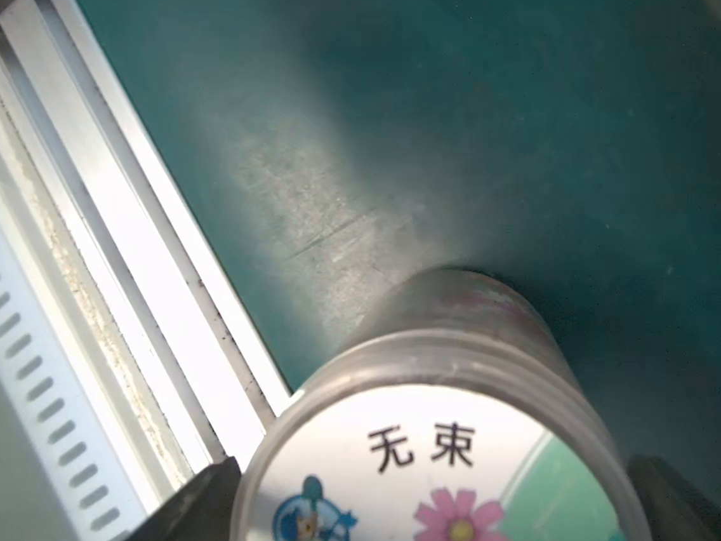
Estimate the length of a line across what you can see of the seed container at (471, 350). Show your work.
Real size ≈ 7.1 cm
Edge pixels: (251, 460), (619, 460)
Apparent size = 619 − 251 = 368 px
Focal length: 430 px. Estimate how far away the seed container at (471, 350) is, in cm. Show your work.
Distance from the camera = focal length × real size / apparent size = 430 × 7.1 / 368 = 8.3 cm
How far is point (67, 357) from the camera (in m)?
0.204
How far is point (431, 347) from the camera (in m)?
0.088
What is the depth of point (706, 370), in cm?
15.6
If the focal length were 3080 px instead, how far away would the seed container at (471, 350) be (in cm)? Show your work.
Distance from the camera = focal length × real size / apparent size = 3080 × 7.1 / 368 = 59.4 cm
